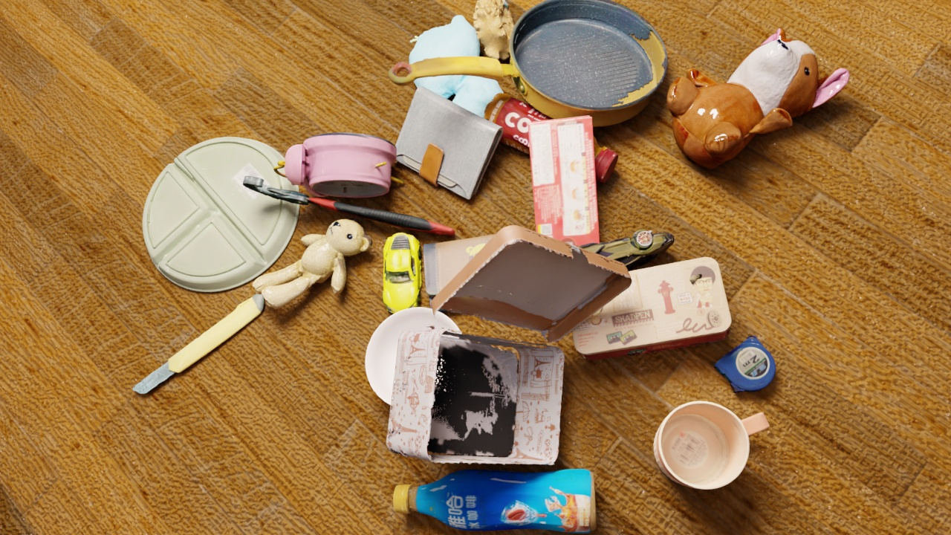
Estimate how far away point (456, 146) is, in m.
0.857
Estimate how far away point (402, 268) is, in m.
0.838
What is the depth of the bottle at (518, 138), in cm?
85.8
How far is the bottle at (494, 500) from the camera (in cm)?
73.9
